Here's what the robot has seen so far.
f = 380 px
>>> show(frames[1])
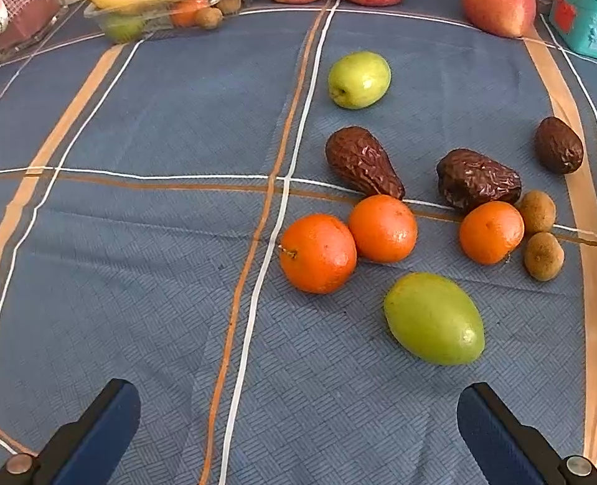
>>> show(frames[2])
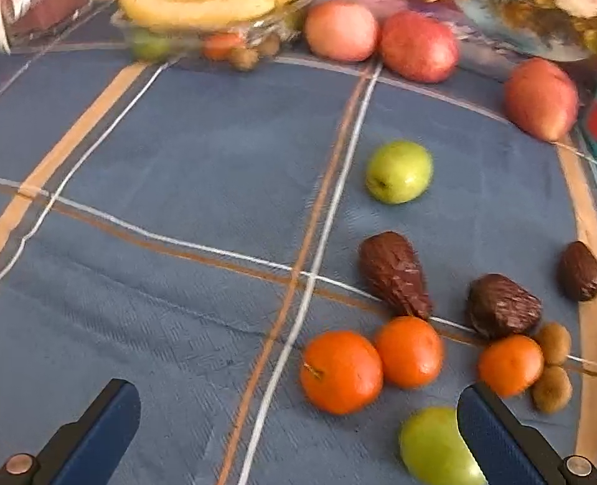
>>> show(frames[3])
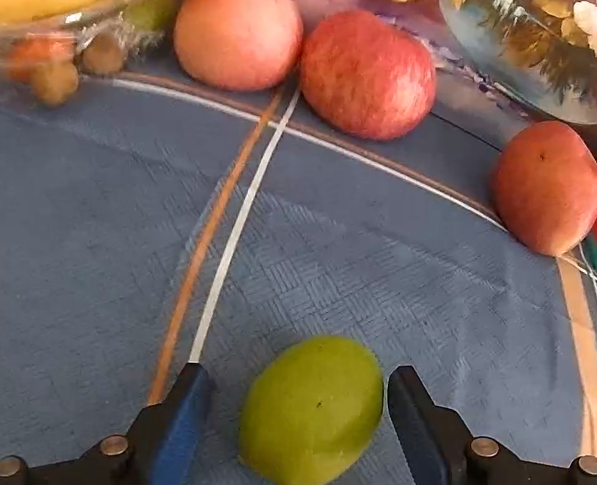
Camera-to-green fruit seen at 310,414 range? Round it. About 0.09 m.
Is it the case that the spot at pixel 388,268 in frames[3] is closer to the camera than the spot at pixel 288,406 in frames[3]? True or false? False
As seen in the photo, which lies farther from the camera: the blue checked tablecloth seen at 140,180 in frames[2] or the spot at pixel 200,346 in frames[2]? The blue checked tablecloth seen at 140,180 in frames[2], by depth.
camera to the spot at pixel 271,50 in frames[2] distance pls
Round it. Its depth is about 0.34 m.
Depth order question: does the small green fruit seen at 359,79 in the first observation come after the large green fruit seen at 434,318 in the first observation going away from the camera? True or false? True
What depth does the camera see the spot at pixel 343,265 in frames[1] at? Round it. It's 0.18 m away.
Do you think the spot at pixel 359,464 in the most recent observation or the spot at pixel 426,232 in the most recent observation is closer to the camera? The spot at pixel 359,464 in the most recent observation, it seems.
